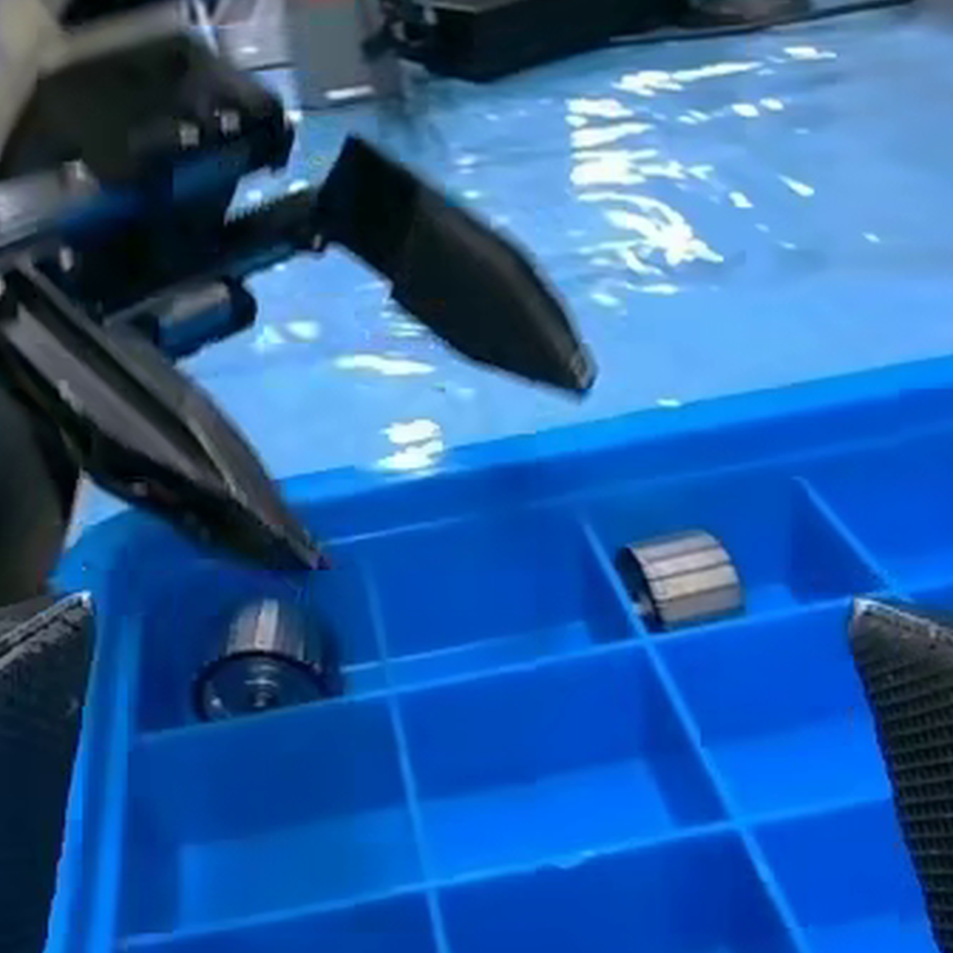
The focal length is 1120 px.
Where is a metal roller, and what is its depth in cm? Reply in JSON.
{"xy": [276, 665], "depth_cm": 24.0}
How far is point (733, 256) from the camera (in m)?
0.482
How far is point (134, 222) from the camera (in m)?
0.212
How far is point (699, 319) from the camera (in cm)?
43.8
